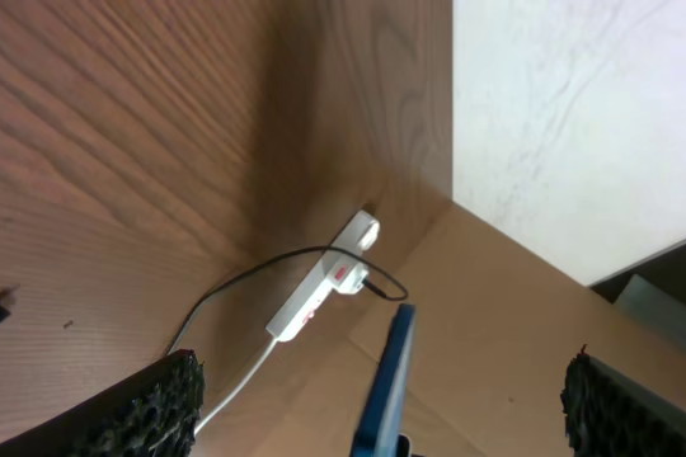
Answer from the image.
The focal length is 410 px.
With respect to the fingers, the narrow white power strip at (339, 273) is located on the left.
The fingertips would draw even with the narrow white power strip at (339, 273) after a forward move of 386 mm.
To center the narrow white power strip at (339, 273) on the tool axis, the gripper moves 65 mm to the left and 216 mm down.
